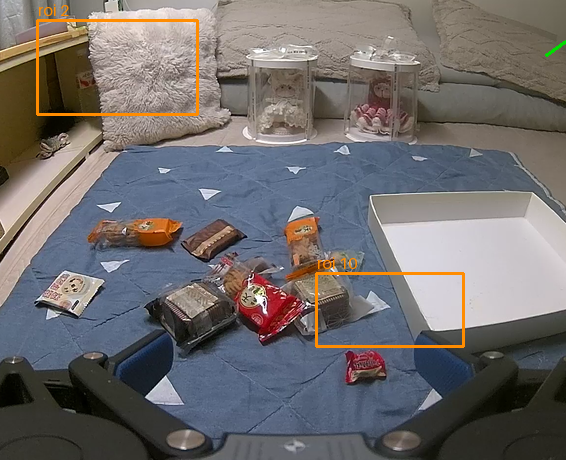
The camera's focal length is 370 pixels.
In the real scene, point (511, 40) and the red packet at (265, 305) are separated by 1.369 m, point to point.
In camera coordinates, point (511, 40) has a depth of 1.053 m.
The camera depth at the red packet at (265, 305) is 0.388 m.
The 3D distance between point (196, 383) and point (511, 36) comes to 1.512 m.
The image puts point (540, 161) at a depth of 0.845 m.
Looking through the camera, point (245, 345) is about 0.370 m away.
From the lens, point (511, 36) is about 1.064 m away.
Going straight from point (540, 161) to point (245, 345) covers 0.964 m.
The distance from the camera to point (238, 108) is 1.072 m.
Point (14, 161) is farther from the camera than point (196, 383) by 0.452 m.
